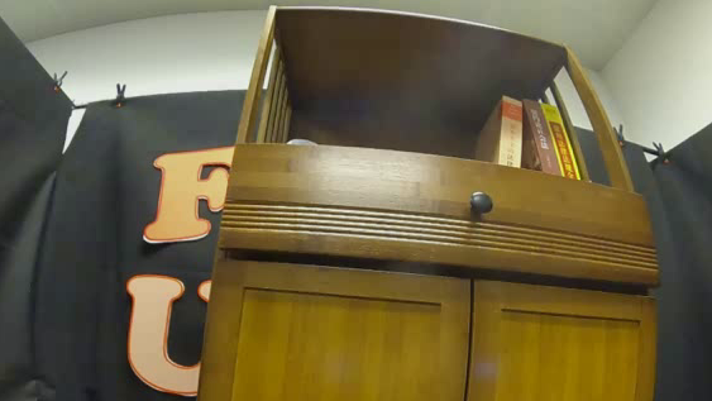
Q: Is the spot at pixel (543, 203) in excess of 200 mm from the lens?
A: Yep.
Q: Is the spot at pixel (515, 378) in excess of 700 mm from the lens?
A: Nope.
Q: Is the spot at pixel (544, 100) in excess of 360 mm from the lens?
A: Yep.
